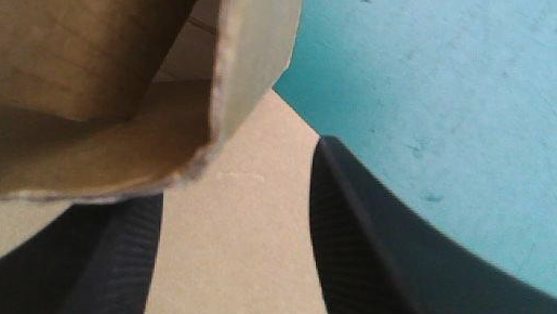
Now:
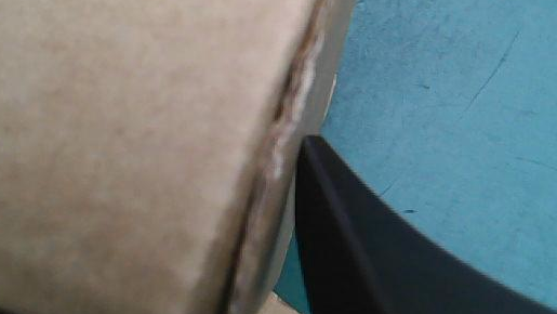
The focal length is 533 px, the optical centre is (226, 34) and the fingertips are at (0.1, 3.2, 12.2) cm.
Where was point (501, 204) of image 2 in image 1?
[455, 3]
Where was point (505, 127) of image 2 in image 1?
out of view
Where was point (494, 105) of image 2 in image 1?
out of view
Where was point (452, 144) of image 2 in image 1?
out of view
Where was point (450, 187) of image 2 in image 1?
out of view
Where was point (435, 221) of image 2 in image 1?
[388, 12]
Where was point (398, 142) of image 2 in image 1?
out of view
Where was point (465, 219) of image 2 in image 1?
[417, 13]
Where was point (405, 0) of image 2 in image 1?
out of view
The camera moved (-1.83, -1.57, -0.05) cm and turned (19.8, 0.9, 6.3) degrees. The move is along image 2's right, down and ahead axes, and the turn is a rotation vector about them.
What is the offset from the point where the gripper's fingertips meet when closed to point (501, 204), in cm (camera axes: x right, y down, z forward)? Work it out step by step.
Match in image 1: (455, 3)
Lens distortion: small
Corrected for the turn = (455, 3) rotated by (-19.8, -0.9, -6.3) degrees = (458, 165)
Shift in x = 458 - 501 = -43 px
Pixels from centre = 458 - 226 = 232 px
Depth = (focal length · move right - pixels from centre · move ahead) / shift = (533 · (-1.83) - 232 · (-0.05)) / (-43) = (-975.39 - (-11.6)) / (-43) = -963.79 / (-43) = 22.4 cm
Right of the camera ≈ 11.4 cm
Down from the camera ≈ 7.1 cm
Offset = (right, down, depth) - fingertips = (11.4, 7.1, 22.4) - (0.1, 3.2, 12.2) = (11.3, 3.9, 10.2) cm
Would closing now pinch that exact spot? no
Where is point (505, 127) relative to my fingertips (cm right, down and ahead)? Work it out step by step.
Match in image 1: out of view, so can't triangulate
Depth by eye ≈ 23.8 cm
Right of the camera ≈ 12.3 cm
Down from the camera ≈ 4.1 cm
Offset = (right, down, depth) - fingertips = (12.3, 4.1, 23.8) - (0.1, 3.2, 12.2) = (12.2, 0.9, 11.6) cm
Would closing now pinch that exact spot? no
